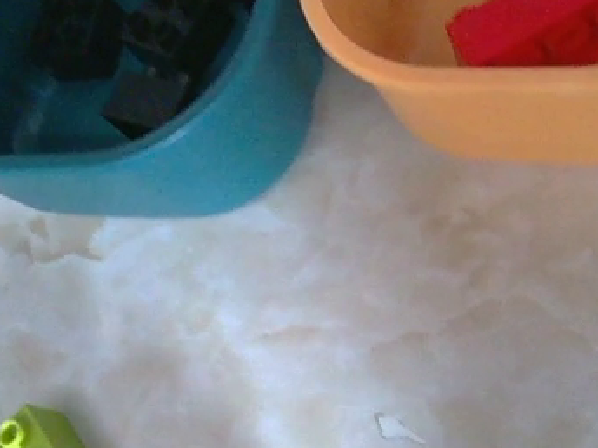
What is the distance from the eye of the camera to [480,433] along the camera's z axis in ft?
0.628

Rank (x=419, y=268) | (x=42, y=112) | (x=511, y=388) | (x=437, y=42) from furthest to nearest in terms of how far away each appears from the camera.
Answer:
(x=42, y=112) → (x=437, y=42) → (x=419, y=268) → (x=511, y=388)

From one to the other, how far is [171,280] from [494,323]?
0.119 meters

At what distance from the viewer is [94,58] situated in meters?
0.297

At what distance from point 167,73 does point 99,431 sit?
14.1 cm

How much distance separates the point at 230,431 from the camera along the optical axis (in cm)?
22.2

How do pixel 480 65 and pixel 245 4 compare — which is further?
pixel 245 4

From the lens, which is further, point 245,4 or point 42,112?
point 42,112

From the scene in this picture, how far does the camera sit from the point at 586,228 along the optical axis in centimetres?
20.4

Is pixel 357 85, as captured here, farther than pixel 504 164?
Yes

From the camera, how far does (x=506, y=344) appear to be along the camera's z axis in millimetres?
199

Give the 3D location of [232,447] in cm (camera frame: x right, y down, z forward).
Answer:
(-2.2, 7.3, 22.0)

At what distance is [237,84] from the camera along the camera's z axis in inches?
7.59

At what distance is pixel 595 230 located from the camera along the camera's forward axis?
20.3 centimetres

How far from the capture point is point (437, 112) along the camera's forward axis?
0.608 ft

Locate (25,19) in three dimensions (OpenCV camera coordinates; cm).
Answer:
(-12.0, -8.9, 31.7)

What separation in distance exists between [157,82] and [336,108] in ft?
0.212

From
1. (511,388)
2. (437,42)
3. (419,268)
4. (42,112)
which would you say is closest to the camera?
(511,388)

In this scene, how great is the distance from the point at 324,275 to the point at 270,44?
3.05 inches

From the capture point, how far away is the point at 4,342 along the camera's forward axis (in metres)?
0.276

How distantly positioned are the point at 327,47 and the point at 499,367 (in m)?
0.103

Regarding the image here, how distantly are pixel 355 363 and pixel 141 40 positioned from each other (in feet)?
0.513

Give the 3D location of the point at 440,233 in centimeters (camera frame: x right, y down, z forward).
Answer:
(4.6, 0.3, 22.2)
